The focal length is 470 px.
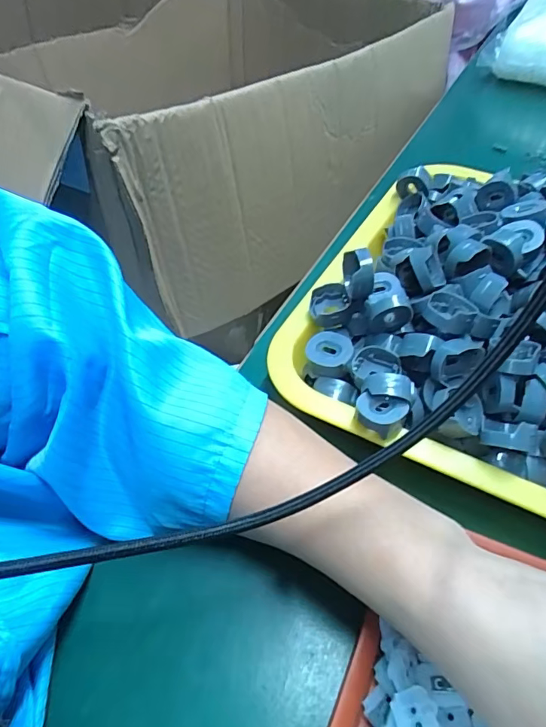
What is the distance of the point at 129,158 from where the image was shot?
14.85 inches

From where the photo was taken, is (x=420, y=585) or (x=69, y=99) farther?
(x=69, y=99)

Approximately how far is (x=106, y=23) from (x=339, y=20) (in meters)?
0.365

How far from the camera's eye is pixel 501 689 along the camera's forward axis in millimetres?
143

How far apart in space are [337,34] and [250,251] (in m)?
0.558

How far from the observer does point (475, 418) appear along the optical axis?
248 mm

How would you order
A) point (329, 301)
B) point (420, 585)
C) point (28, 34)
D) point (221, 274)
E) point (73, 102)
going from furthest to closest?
1. point (28, 34)
2. point (221, 274)
3. point (73, 102)
4. point (329, 301)
5. point (420, 585)

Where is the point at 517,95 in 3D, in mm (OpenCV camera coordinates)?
(321, -349, 618)

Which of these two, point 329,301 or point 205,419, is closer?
point 205,419

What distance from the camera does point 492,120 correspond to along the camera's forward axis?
63.4 centimetres

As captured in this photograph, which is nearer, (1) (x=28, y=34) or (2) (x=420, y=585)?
(2) (x=420, y=585)

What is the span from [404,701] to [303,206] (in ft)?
1.468

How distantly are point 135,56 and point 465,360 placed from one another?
3.308ft

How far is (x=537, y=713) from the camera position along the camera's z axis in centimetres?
13.6

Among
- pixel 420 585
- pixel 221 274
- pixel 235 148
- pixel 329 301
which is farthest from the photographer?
pixel 221 274

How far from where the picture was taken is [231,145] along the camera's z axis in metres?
0.414

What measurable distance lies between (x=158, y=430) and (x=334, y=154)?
1.324 ft

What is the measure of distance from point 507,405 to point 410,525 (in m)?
0.098

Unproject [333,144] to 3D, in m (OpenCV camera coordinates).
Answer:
(0.064, -0.225, 0.500)

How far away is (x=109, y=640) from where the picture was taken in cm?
21.6

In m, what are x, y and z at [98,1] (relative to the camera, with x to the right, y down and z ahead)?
(-0.260, -0.542, 0.768)

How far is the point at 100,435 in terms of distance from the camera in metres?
0.239

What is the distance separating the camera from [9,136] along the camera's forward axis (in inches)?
15.19
